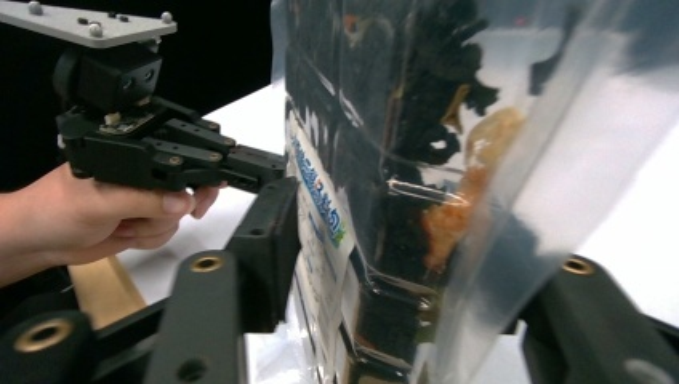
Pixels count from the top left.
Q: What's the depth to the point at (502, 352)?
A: ~7.2 inches
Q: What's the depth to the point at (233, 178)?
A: ~8.4 inches
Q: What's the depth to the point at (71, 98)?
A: ~7.4 inches
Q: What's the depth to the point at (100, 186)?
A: ~7.7 inches
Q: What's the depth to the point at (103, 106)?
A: ~7.7 inches
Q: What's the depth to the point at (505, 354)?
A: ~7.1 inches
